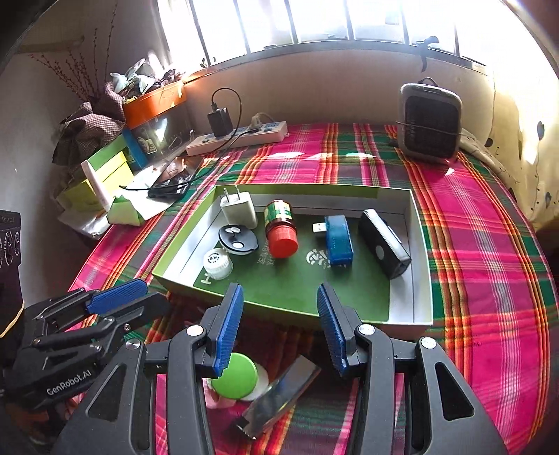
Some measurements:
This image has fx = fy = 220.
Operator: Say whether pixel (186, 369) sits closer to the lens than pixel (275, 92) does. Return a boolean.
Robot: True
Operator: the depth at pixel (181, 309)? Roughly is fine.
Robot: About 19 cm
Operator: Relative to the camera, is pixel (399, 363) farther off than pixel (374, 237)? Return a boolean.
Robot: False
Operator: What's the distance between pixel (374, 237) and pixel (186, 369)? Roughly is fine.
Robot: About 18 cm
